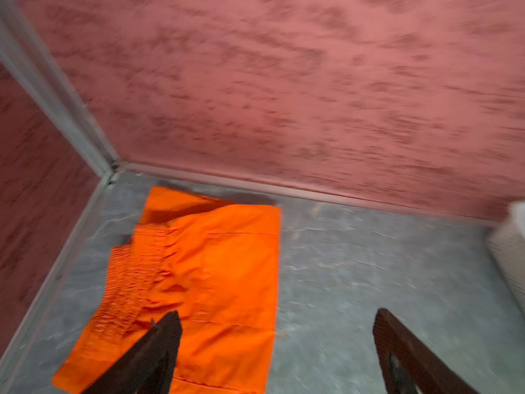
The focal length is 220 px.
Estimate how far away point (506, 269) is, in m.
0.474
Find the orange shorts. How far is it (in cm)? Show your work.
Location: (197, 264)
Opposite edges: (105, 289), (275, 313)
Size in the image = √((275 − 105)² + (313 − 289)²) = 172 px
Actual size ≈ 27.3 cm
Depth = focal length × actual size / size in the image = 220 × 27.3 / 172 = 34.9 cm
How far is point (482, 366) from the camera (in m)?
0.393
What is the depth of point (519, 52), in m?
0.255
